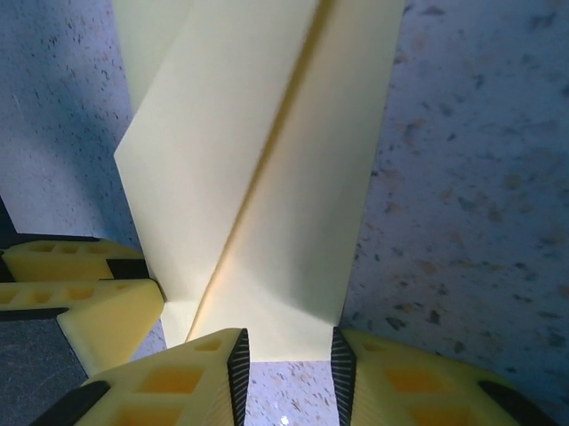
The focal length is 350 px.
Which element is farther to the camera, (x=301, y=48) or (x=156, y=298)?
(x=156, y=298)

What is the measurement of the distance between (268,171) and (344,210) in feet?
0.078

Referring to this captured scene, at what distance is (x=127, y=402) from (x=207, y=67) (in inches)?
3.04

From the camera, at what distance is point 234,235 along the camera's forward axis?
11.0 centimetres

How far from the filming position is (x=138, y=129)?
127 mm

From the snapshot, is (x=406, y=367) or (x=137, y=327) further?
(x=137, y=327)

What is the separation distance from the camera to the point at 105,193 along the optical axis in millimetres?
183

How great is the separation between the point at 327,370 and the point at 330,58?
0.084m

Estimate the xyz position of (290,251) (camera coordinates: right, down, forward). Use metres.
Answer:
(0.001, 0.009, 0.094)

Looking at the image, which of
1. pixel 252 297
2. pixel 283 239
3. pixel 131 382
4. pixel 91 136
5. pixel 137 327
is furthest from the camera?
pixel 91 136

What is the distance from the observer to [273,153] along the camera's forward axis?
0.085m

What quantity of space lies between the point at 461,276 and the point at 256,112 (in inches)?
2.24

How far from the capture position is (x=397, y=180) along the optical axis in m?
0.065

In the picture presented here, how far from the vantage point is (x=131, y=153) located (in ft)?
0.454

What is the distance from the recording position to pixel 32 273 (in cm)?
14.2

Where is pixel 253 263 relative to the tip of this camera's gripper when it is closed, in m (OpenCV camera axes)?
(-0.011, -0.020, 0.015)

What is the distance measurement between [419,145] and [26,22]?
8.18 inches

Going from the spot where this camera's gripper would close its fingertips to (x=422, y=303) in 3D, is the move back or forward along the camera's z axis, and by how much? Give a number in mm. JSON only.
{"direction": "back", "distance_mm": 22}

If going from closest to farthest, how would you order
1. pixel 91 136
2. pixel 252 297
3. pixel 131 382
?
pixel 131 382 → pixel 252 297 → pixel 91 136

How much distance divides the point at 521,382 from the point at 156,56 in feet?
0.398

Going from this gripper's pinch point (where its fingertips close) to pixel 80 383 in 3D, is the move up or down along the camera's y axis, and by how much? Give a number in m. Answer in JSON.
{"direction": "down", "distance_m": 0.023}

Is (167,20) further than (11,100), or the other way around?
(11,100)

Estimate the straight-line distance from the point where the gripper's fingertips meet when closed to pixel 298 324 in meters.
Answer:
0.011

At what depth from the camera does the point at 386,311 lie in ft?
0.257

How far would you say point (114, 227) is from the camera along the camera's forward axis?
0.192 meters

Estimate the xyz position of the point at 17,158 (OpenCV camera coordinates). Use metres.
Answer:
(-0.248, -0.054, 0.318)

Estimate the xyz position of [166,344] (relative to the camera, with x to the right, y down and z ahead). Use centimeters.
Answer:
(-7.0, 7.5, 20.2)
